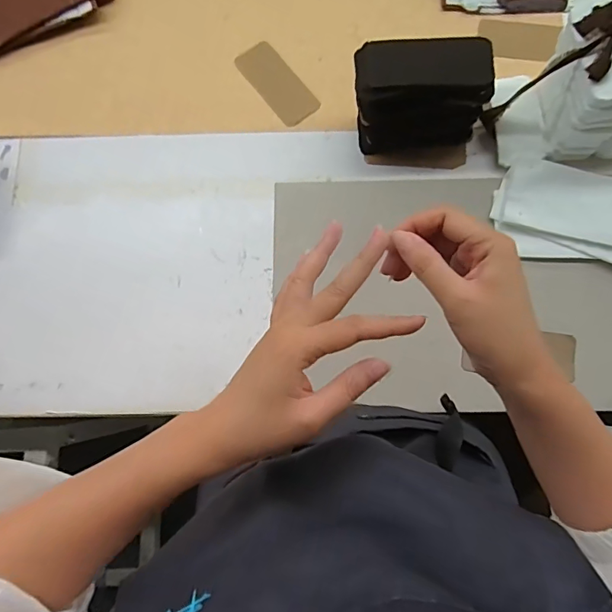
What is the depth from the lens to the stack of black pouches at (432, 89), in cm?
69.6
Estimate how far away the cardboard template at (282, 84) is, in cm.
79.7
